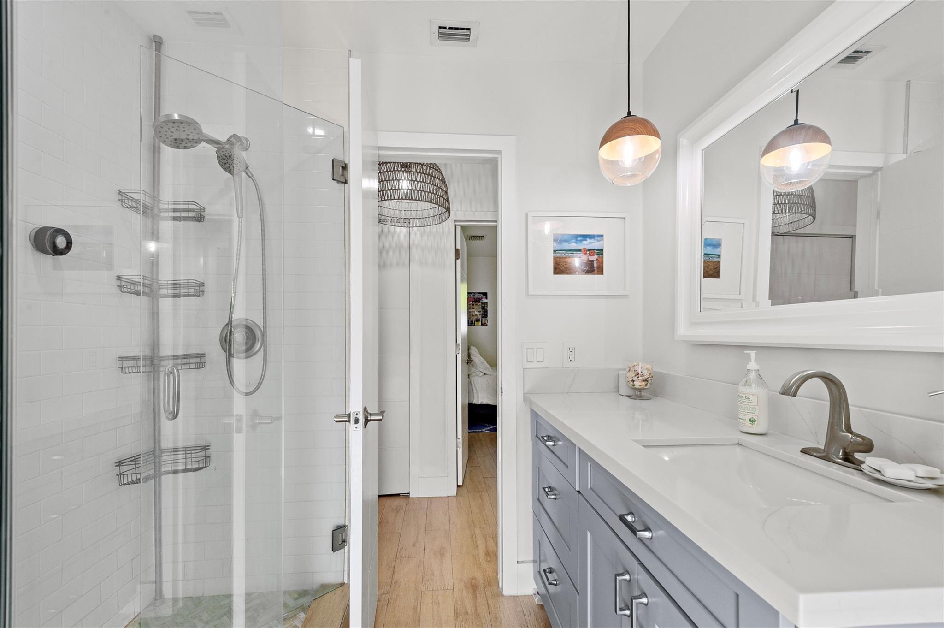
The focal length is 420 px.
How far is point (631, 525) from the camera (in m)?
0.865
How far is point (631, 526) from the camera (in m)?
0.865
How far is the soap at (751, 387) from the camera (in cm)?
116.8
